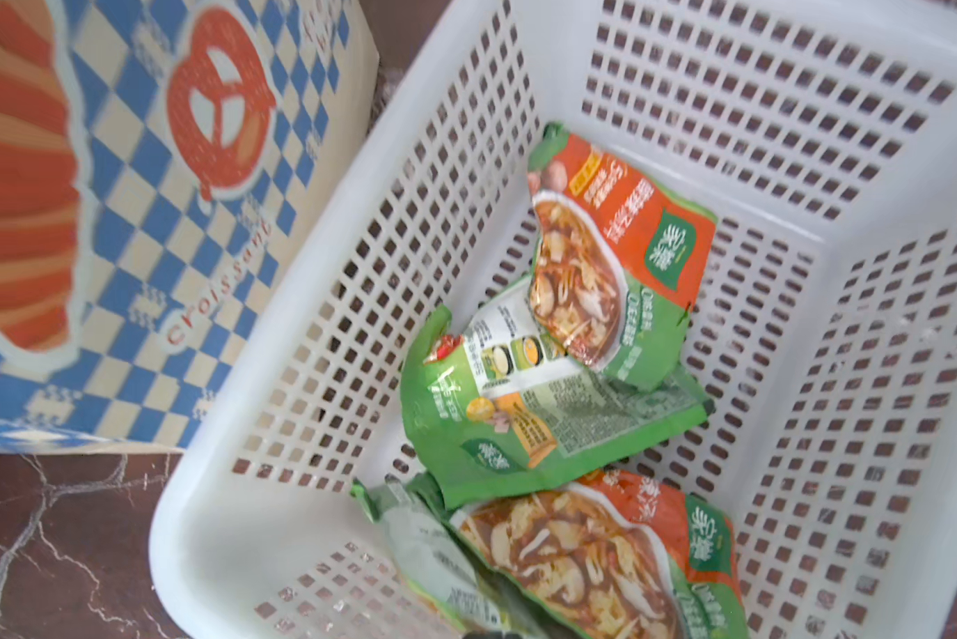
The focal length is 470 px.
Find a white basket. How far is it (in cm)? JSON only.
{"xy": [889, 147], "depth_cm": 23.3}
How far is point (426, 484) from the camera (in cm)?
24.5
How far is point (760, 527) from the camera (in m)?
0.232
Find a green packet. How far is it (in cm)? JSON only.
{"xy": [513, 420], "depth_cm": 26.0}
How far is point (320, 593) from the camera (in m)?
0.219
